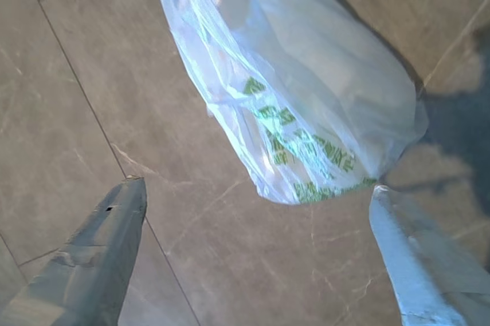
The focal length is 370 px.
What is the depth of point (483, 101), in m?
0.46
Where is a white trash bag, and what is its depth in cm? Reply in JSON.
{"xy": [305, 86], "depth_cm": 32.3}
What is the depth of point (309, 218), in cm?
59.4
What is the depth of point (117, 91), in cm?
64.0
